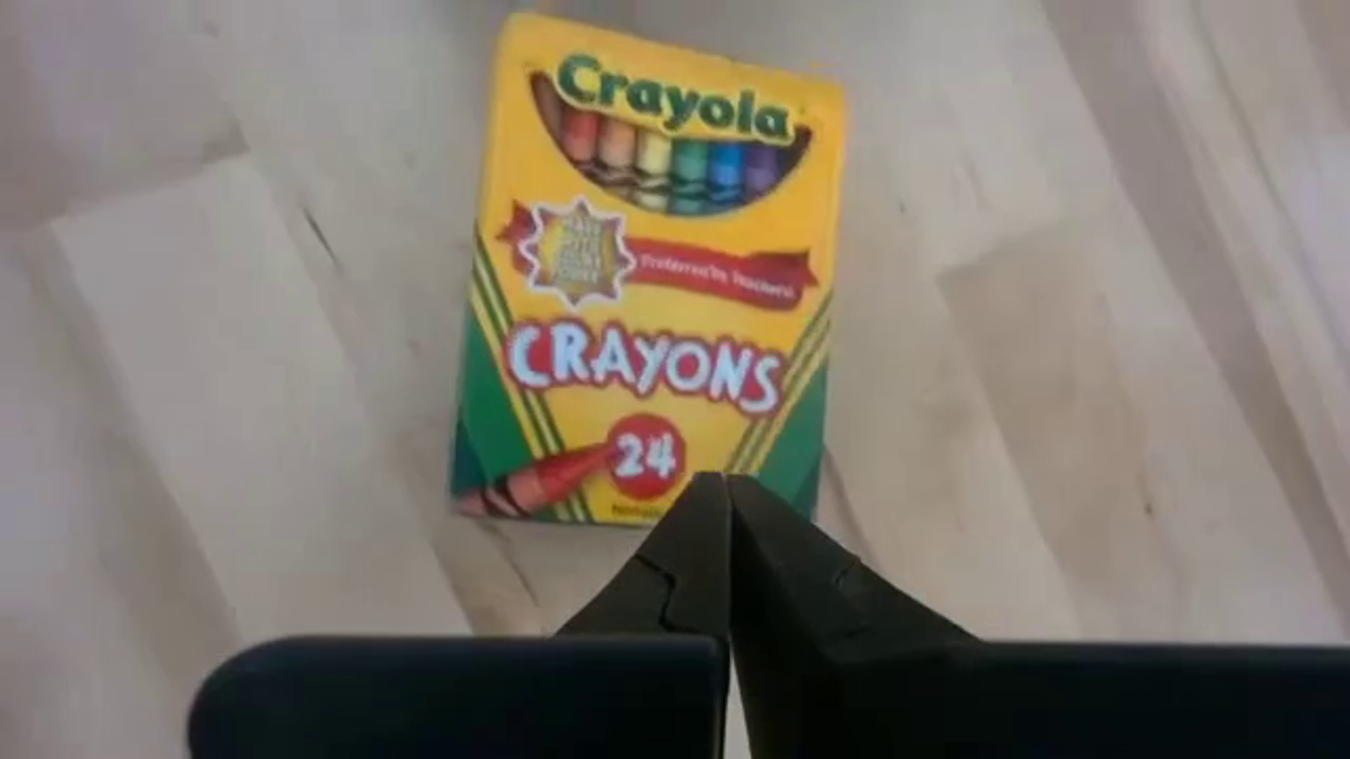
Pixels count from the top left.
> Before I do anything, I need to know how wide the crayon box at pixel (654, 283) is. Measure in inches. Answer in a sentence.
In reality, the crayon box at pixel (654, 283) is 2.6 in wide.
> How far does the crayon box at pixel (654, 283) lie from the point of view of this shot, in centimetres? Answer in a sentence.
The camera is separated from the crayon box at pixel (654, 283) by 12.3 cm.
